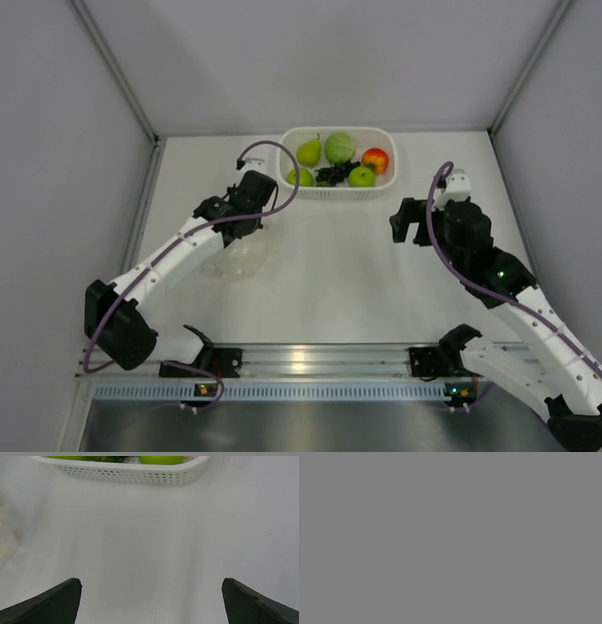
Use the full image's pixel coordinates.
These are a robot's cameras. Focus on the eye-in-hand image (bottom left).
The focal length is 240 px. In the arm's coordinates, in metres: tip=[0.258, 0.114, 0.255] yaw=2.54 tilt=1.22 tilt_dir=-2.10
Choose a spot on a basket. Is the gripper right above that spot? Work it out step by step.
Basket: pixel (132, 472)
Going straight down, the gripper lands at: (181, 613)
Gap right in the image ≈ -0.068 m
Gap up in the image ≈ 0.223 m
Image right, in the arm's axes = (cos(yaw), sin(yaw)) = (cos(2.54), sin(2.54)) = (-0.824, 0.566)
Image up, in the arm's axes = (-sin(yaw), cos(yaw)) = (-0.566, -0.824)
Move = gap right · image right + gap up · image up = -0.068 · (-0.824, 0.566) + 0.223 · (-0.566, -0.824) = (-0.070, -0.222) m
New position = tip + move = (0.258, 0.114) + (-0.070, -0.222) = (0.188, -0.108) m
Length of the move = √((-0.070)² + (-0.222)²) = 0.233 m
Lined up (within 0.02 m)? 0.233 ≥ 0.02, so no
